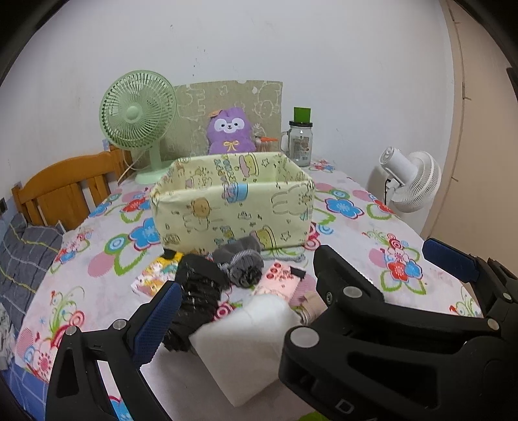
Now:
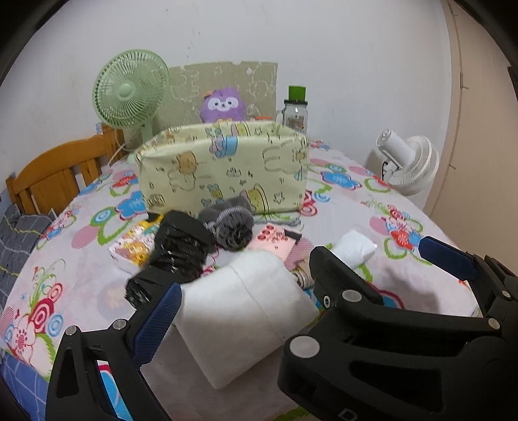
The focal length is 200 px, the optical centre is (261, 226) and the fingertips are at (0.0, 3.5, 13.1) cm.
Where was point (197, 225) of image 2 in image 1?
[212, 267]
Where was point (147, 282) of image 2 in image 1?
[176, 324]
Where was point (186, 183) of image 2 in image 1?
[200, 225]
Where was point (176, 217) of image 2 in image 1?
[194, 261]
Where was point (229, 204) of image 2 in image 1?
[240, 245]
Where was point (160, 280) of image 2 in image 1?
[184, 319]
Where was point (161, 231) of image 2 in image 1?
[181, 273]
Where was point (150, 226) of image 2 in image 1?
[168, 264]
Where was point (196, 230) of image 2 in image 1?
[211, 273]
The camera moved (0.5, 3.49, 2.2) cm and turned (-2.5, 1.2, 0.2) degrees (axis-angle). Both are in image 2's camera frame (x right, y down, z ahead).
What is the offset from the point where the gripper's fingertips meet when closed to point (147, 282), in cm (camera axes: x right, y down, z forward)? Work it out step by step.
Same point in image 1: (176, 324)
Lens distortion: too large to triangulate
Estimated depth ≈ 12.1 cm
Right of the camera ≈ -8.1 cm
Down from the camera ≈ 4.0 cm
From the fingertips = (right, down, depth) - fingertips = (-8.1, 4.0, 12.1) - (0.0, 3.5, 13.1) = (-8.1, 0.5, -1.0) cm
If I closed now, would that point be between the fingertips? no
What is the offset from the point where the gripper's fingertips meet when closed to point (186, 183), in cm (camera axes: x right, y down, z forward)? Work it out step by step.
Same point in image 1: (200, 225)
Lens distortion: too large to triangulate
Estimated depth ≈ 19.9 cm
Right of the camera ≈ -8.0 cm
Down from the camera ≈ -4.6 cm
From the fingertips = (right, down, depth) - fingertips = (-8.0, -4.6, 19.9) - (0.0, 3.5, 13.1) = (-8.0, -8.1, 6.8) cm
If I closed now, would that point be between the fingertips? no
